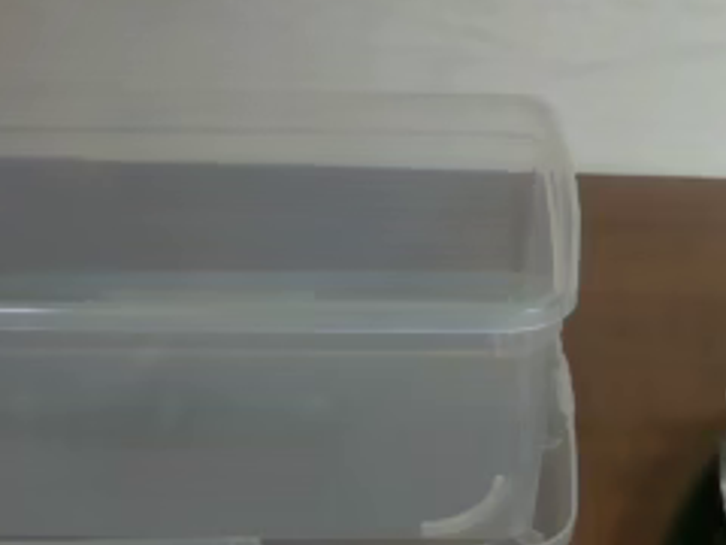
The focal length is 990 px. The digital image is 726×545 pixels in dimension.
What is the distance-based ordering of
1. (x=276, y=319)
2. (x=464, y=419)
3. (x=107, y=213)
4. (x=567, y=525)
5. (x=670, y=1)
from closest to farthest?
(x=276, y=319) < (x=464, y=419) < (x=567, y=525) < (x=107, y=213) < (x=670, y=1)

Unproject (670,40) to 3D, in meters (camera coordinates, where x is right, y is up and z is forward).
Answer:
(0.184, 0.139, 0.573)

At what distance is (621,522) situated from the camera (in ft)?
1.13

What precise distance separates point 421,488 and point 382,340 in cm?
7.4

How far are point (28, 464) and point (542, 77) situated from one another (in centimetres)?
38.8

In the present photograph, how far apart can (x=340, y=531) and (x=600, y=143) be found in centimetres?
35.8

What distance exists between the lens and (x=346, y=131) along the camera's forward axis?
44.5 centimetres

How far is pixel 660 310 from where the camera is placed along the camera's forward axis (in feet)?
1.53

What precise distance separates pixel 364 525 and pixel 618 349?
0.534 feet

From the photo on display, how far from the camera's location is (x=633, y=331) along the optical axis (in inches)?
17.75

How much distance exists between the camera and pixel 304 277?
0.48 m

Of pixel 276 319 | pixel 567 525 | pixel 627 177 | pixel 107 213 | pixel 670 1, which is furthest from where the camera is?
pixel 627 177

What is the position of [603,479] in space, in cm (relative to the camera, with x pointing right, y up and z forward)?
(9.2, -7.9, 36.4)

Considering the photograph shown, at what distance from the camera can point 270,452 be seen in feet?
1.06

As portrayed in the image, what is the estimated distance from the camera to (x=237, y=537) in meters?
0.34

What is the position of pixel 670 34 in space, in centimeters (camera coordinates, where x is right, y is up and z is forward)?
(18.4, 14.2, 57.1)

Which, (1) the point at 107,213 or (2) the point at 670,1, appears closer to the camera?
(1) the point at 107,213

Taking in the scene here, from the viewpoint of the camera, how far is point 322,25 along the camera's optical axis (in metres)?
0.61

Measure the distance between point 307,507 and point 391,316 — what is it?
94 mm

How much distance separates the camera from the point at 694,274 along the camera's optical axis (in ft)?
1.62

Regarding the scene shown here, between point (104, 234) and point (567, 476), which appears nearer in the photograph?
point (567, 476)

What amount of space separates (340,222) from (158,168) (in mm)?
87

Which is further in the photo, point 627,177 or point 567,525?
point 627,177
